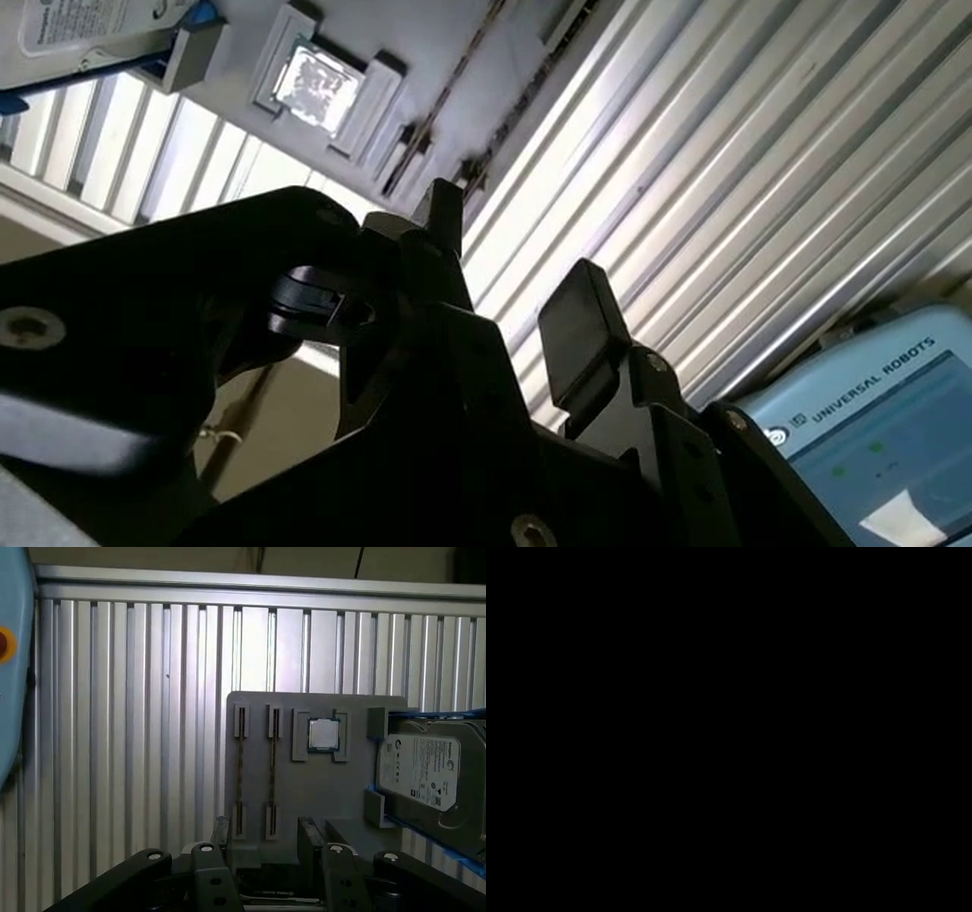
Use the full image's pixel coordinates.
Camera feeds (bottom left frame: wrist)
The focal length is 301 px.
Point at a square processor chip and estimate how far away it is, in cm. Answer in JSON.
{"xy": [323, 735], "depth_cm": 32.5}
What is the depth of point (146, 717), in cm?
33.4
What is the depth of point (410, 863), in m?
0.102
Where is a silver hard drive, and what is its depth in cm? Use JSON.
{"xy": [429, 776], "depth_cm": 25.2}
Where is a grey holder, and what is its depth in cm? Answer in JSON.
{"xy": [319, 789], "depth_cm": 34.0}
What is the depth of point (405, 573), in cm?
34.9
